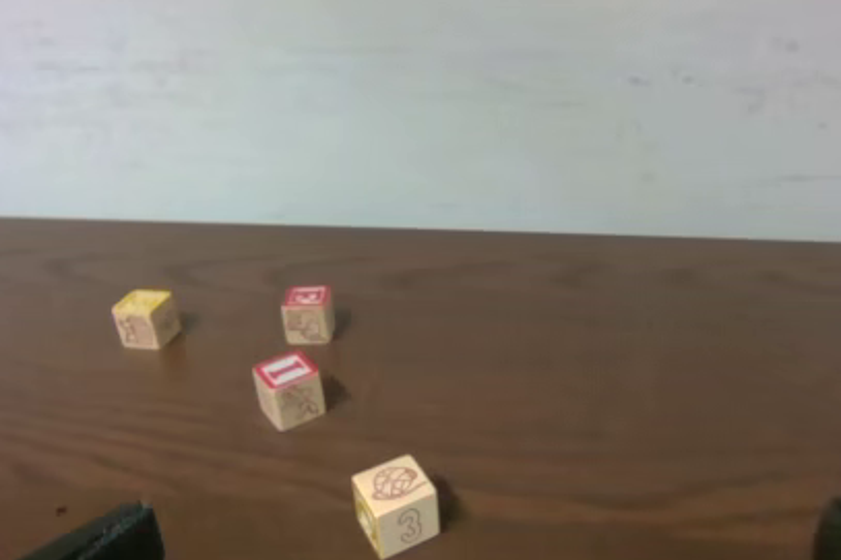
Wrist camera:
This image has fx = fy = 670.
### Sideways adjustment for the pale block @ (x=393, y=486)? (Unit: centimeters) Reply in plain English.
Laterally, the pale block @ (x=393, y=486) lies away from the gripper tips by 3.9 centimeters to the left.

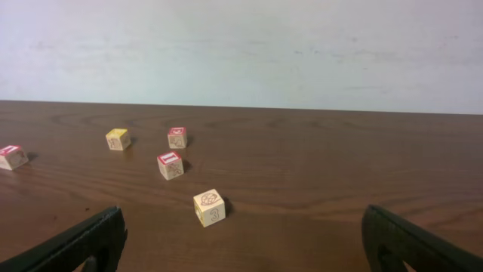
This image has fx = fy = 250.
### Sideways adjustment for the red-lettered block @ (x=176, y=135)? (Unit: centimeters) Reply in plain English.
Laterally, the red-lettered block @ (x=176, y=135) lies away from the gripper tips by 11.7 centimeters to the left.

